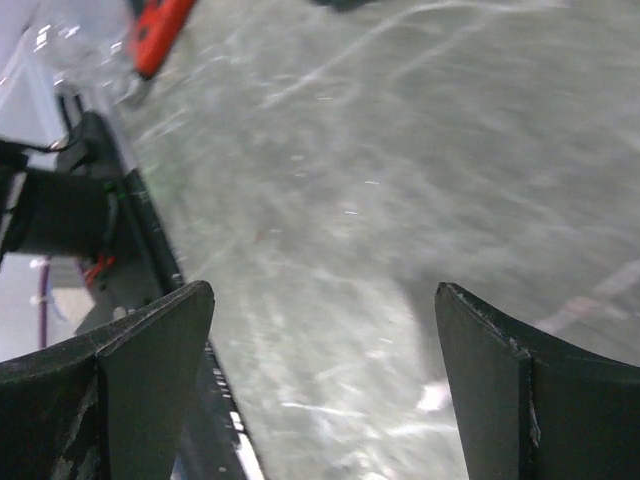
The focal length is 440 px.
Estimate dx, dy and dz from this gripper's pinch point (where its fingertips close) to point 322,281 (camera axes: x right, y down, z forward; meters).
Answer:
(0.000, 0.004, 0.085)

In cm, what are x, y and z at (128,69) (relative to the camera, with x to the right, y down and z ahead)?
(-14.6, -13.1, 33.7)

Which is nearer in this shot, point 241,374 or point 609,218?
point 609,218

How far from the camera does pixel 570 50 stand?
0.175 meters

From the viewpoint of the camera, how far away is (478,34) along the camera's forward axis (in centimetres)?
19.9

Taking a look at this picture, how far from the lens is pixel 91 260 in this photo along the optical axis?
33.9 cm

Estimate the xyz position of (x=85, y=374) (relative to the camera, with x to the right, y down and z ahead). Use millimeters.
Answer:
(-42, 24, 80)

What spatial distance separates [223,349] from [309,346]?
66 mm

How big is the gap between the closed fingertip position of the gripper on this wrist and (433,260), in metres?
0.073

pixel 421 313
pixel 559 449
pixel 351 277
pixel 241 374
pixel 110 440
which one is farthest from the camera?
pixel 241 374

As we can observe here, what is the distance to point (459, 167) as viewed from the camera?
0.198 metres

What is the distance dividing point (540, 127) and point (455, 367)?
0.115 m

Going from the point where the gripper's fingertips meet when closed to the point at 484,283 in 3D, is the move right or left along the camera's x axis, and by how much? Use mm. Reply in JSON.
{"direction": "right", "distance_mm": 70}

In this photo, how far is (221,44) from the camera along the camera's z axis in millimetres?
304

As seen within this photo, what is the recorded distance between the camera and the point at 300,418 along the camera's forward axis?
234mm

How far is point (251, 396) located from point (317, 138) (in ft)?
0.506

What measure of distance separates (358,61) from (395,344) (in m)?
0.151

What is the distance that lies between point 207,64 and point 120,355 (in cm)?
26.7

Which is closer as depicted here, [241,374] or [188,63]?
[241,374]

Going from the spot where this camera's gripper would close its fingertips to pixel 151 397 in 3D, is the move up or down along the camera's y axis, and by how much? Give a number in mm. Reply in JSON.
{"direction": "down", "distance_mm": 20}

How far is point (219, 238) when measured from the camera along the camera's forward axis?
0.934ft

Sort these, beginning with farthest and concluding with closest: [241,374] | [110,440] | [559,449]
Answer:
[241,374] → [110,440] → [559,449]

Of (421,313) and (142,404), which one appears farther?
(421,313)

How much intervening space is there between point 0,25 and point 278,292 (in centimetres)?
46.7

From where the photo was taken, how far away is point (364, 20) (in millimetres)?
236

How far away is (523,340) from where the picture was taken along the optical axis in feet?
0.290

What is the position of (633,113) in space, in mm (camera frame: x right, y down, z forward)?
(121, -49, 160)
